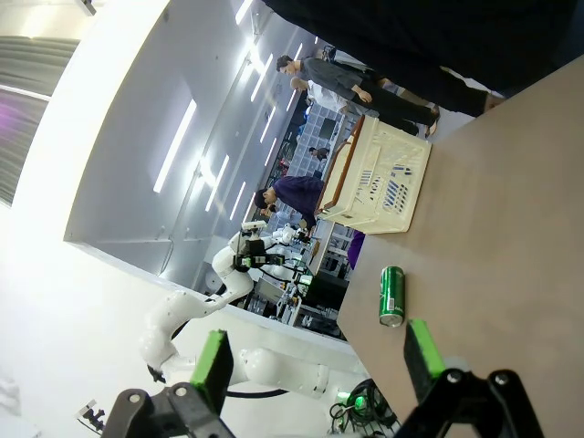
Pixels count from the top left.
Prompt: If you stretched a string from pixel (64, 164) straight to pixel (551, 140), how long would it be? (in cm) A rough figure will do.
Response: 206 cm

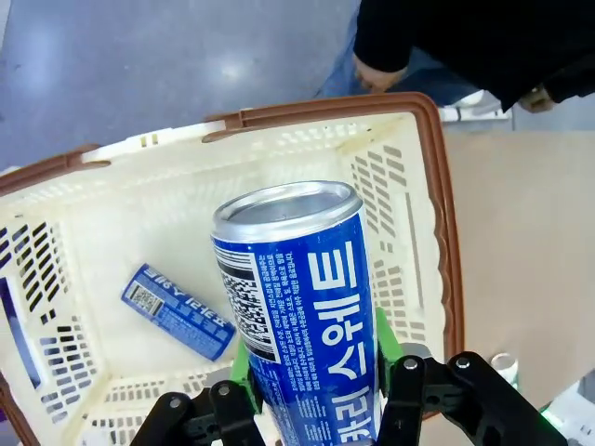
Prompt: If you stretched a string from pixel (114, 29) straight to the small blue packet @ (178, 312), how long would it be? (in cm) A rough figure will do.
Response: 105 cm

